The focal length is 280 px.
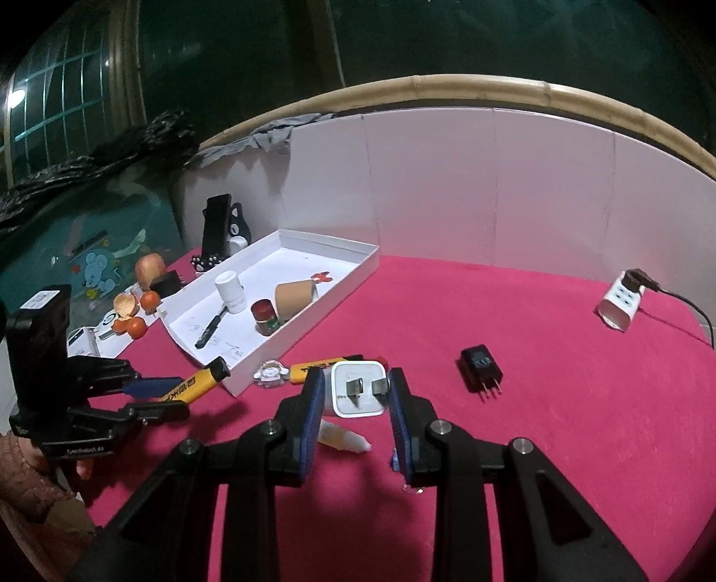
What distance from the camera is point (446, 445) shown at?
6.9 centimetres

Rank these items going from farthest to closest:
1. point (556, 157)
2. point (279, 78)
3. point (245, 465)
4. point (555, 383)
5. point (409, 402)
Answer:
point (279, 78)
point (556, 157)
point (555, 383)
point (409, 402)
point (245, 465)

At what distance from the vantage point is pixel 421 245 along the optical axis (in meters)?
0.442

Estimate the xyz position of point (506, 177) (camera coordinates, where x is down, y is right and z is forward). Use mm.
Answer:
(-178, 215, 321)

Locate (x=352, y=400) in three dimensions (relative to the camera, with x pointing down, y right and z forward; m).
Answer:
(0.045, -0.001, 0.122)

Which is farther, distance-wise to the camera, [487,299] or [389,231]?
[389,231]

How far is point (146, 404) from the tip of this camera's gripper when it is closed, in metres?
0.164

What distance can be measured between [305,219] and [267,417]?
0.381 metres

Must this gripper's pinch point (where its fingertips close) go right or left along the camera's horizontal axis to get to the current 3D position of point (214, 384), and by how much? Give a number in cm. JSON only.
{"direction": "left", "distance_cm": 10.9}

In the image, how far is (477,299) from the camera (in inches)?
13.54

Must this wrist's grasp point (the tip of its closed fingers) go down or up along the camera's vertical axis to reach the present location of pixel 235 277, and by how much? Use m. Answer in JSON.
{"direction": "up", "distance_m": 0.073}

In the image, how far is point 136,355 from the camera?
34.8 cm

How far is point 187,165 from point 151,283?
0.310 meters

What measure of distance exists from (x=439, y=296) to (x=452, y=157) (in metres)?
0.202

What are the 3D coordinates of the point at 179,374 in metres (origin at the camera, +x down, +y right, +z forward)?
(0.096, -0.237, 0.308)

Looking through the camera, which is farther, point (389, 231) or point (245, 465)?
point (389, 231)

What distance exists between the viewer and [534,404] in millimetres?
206

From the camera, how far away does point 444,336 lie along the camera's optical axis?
302 mm

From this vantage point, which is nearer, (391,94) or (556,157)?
(556,157)

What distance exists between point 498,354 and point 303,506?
240 millimetres

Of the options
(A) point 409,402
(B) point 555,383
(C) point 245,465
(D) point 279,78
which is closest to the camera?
(C) point 245,465

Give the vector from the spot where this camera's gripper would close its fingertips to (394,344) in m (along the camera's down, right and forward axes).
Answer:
(0.010, 0.043, 0.178)

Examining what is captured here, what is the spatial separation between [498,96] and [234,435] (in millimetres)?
552

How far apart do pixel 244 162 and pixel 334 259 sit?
28.6 centimetres

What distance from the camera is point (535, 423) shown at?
19.0cm

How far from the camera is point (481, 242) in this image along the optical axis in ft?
1.293

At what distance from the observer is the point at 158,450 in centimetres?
21.2
